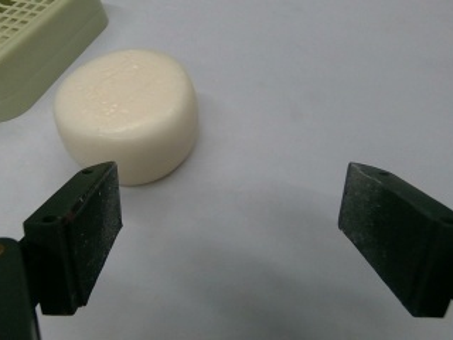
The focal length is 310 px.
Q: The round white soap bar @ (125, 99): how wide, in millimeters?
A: about 61 millimeters
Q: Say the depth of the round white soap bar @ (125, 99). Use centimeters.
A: about 13.3 centimeters
